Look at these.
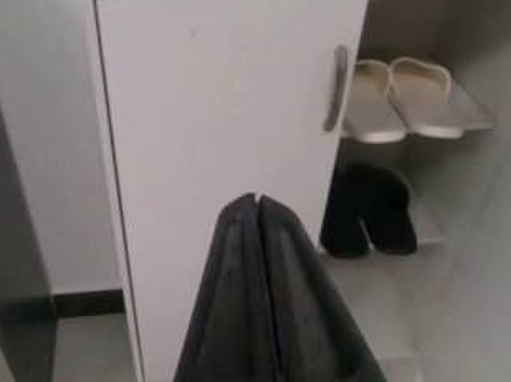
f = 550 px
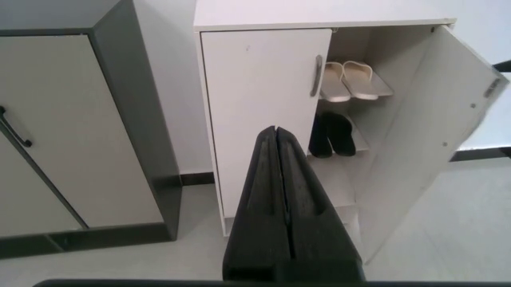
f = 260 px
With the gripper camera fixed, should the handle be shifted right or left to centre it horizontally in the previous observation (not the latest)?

left

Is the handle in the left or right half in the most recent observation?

left

